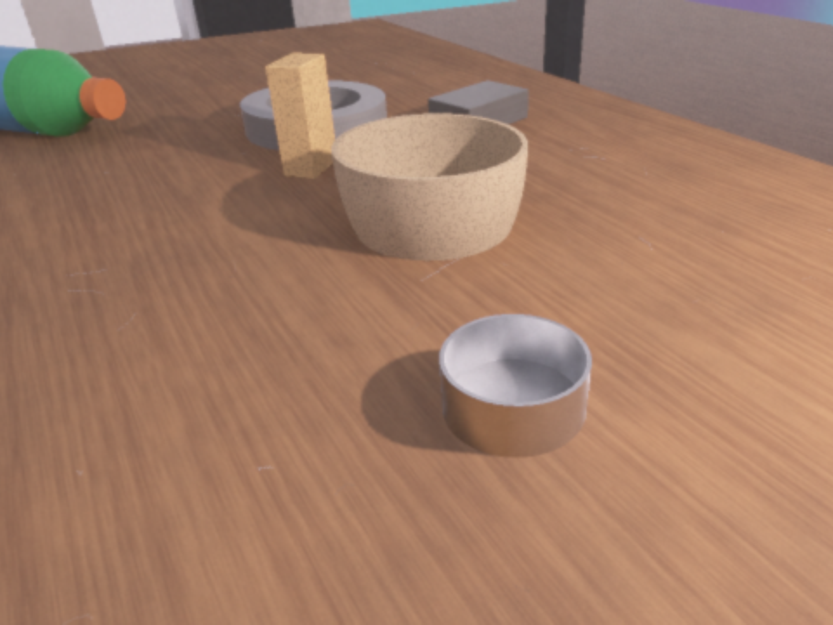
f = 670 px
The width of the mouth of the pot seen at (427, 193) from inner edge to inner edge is 0.103 m.
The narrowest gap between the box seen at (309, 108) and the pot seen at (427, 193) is 0.057 m.
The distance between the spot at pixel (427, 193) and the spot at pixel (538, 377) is 0.116 m.
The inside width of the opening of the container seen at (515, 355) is 0.053 m.
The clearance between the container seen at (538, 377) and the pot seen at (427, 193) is 0.089 m.
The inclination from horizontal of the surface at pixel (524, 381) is 0°.
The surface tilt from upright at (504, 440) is 0°.
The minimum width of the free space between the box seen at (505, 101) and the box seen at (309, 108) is 0.097 m.
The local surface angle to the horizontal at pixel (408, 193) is 88°.
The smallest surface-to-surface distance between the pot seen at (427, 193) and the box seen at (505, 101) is 0.101 m.
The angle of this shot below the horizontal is 33°.
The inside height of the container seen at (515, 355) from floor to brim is 0.022 m.
